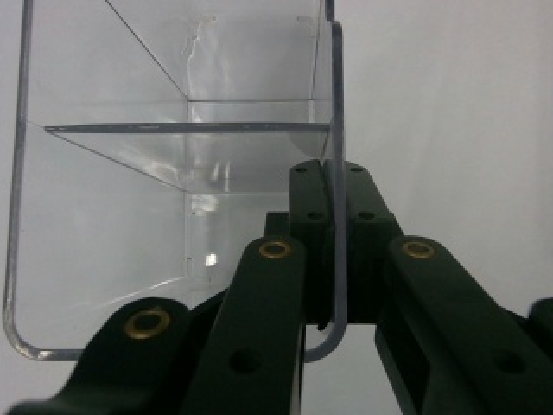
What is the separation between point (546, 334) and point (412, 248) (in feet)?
0.09

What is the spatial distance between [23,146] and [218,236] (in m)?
0.10

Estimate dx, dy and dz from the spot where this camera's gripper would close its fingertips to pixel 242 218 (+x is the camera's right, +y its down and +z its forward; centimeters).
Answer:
(-3.3, 0.3, 7.5)

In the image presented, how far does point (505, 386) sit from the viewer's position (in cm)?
4.7

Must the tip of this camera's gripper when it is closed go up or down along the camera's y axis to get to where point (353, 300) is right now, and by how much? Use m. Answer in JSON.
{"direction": "down", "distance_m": 0.018}

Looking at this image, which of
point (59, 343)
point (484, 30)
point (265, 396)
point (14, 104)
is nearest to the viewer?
point (265, 396)

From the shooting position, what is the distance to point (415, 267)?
0.07 m

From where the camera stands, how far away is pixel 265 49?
7.33 inches

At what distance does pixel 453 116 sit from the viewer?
167 mm

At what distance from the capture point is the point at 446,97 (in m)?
0.17

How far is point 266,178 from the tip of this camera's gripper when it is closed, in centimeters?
7.0

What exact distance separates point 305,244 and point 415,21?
148 mm

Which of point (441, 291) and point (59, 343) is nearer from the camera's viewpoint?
point (441, 291)

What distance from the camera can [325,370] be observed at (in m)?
0.17

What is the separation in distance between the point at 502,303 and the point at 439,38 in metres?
0.12

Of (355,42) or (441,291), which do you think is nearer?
(441,291)

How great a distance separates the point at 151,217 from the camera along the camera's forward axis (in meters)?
0.16

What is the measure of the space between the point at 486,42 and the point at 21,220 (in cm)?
19.3

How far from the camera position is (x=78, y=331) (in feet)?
0.35

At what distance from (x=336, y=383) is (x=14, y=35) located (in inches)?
10.09

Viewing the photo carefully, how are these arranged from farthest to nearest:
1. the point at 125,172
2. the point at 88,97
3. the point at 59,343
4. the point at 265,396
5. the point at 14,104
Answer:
the point at 14,104
the point at 125,172
the point at 88,97
the point at 59,343
the point at 265,396

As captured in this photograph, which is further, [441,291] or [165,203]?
[165,203]

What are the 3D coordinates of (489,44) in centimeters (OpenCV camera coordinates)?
(9.9, -7.6, 16.7)

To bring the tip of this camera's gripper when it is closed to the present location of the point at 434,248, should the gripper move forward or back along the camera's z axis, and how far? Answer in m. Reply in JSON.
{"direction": "back", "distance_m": 0.035}

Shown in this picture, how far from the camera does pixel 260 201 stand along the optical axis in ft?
0.61

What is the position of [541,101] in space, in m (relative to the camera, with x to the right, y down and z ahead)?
(0.119, -0.048, 0.160)

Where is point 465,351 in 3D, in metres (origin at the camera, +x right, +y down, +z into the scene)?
(0.027, 0.021, 0.052)
